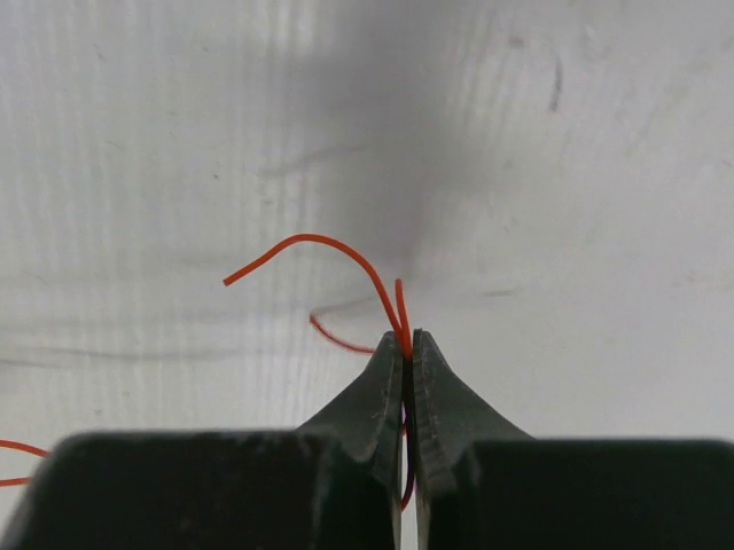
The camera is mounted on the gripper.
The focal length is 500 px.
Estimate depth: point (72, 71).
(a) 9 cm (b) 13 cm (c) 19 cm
b
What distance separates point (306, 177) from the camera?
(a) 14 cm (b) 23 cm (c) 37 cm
a
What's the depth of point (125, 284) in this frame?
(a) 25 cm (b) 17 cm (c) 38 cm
b
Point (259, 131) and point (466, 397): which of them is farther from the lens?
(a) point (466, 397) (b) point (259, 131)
b
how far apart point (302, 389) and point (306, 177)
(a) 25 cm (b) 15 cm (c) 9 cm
c
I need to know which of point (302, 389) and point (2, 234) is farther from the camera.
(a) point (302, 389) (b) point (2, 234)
a
